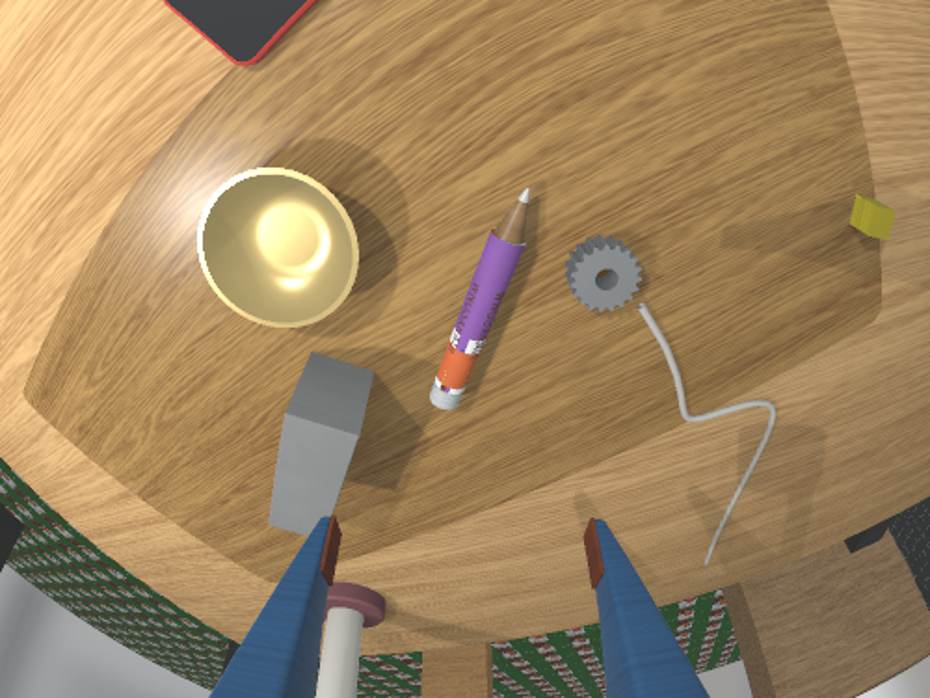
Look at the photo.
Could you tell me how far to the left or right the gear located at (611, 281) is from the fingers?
Right: 8 cm
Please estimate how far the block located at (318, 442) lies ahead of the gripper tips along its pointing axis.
~10 cm
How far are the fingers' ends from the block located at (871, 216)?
~29 cm
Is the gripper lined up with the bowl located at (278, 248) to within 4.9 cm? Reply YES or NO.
NO
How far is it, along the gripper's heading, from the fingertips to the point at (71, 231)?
~16 cm
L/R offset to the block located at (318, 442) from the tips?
Left: 8 cm
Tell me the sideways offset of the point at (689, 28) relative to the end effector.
Right: 11 cm
